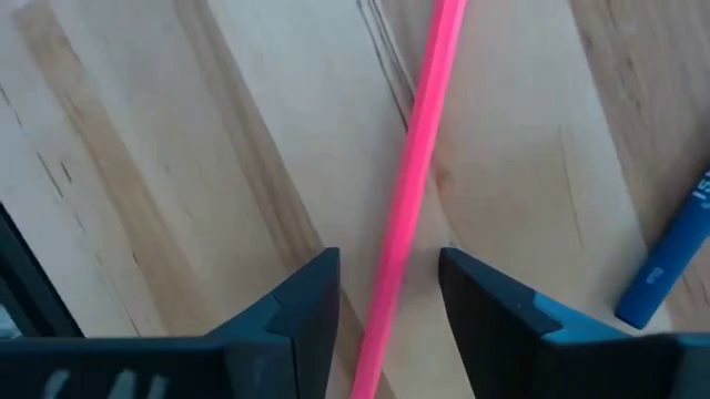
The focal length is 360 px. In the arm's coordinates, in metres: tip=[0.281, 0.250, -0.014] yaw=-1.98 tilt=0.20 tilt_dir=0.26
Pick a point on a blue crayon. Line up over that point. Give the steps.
Blue crayon: pixel (666, 266)
Where the gripper would land: (396, 261)
Gap right in the image: about 0.071 m
Gap up in the image: about 0.005 m
Image right, in the arm's axes = (cos(yaw), sin(yaw)) = (cos(-1.98), sin(-1.98)) = (-0.398, -0.917)
Image up, in the arm's axes = (-sin(yaw), cos(yaw)) = (0.917, -0.398)
Move = gap right * image right + gap up * image up = 0.071 * (-0.398, -0.917) + 0.005 * (0.917, -0.398) = (-0.024, -0.067) m
Goal = tip + move = (0.281, 0.250) + (-0.024, -0.067) = (0.257, 0.183) m
Length of the move = sqrt((-0.024)^2 + (-0.067)^2) = 0.071 m
Lined up before the move (within 0.02 m)? 0.071 >= 0.02, so no
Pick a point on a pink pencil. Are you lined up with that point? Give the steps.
Pink pencil: pixel (416, 145)
Where the gripper would land: (396, 261)
Gap right in the image: about 0.005 m
Gap up in the image: about 0.035 m
Image right, in the arm's axes = (cos(yaw), sin(yaw)) = (cos(-1.98), sin(-1.98)) = (-0.398, -0.917)
Image up, in the arm's axes = (-sin(yaw), cos(yaw)) = (0.917, -0.398)
Move = gap right * image right + gap up * image up = 0.005 * (-0.398, -0.917) + 0.035 * (0.917, -0.398) = (0.030, -0.019) m
Goal = tip + move = (0.281, 0.250) + (0.030, -0.019) = (0.311, 0.231) m
Length of the move = sqrt(0.030^2 + (-0.019)^2) = 0.036 m
Lined up (within 0.02 m)? 0.036 >= 0.02, so no
